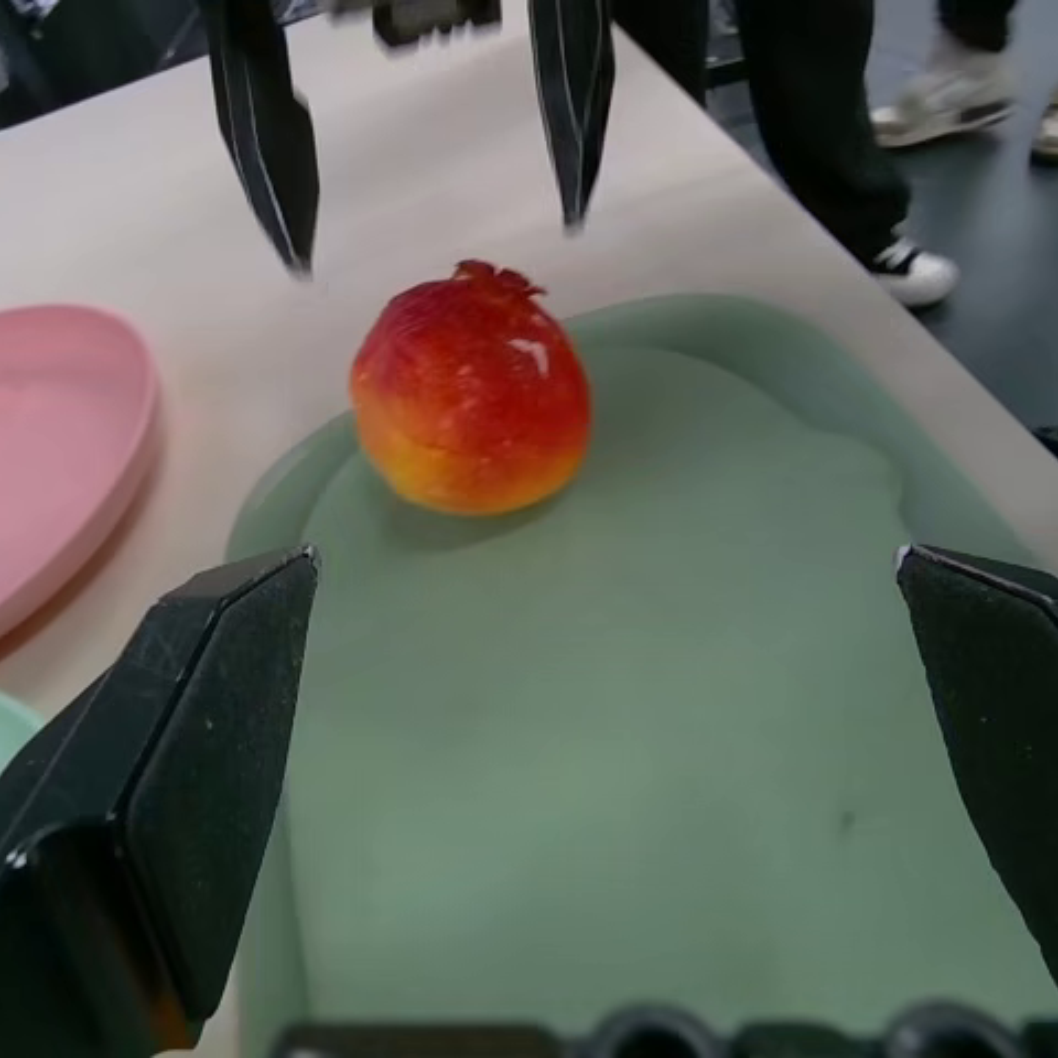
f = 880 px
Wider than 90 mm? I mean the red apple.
no
